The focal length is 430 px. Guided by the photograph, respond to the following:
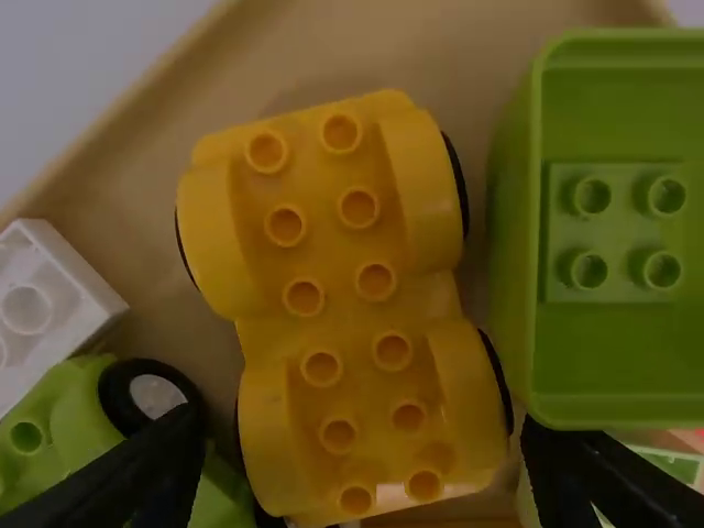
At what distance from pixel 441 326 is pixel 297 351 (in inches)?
1.21

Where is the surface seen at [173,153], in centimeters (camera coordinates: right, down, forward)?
(-5.2, -3.1, 11.7)

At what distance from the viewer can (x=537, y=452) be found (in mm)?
89

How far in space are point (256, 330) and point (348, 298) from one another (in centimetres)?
2.1

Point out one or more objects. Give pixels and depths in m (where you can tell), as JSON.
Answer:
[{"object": "white block", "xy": [51, 303], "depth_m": 0.106}, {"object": "green box-shaped block", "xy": [513, 252]}]

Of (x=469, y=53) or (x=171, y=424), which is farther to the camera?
(x=469, y=53)

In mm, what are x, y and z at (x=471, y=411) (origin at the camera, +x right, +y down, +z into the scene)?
(22, 29, 86)

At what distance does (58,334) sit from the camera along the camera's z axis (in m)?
0.108

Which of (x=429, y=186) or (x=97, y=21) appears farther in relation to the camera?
(x=97, y=21)

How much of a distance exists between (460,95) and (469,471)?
9.2 cm

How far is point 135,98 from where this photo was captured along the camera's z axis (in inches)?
4.41

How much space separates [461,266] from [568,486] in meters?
0.057

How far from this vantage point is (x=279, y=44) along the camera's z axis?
0.114 meters

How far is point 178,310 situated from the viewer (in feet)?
0.397

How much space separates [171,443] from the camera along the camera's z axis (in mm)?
79

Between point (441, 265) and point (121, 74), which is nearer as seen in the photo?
point (441, 265)

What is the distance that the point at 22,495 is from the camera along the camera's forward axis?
101 millimetres

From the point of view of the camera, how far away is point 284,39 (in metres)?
0.114
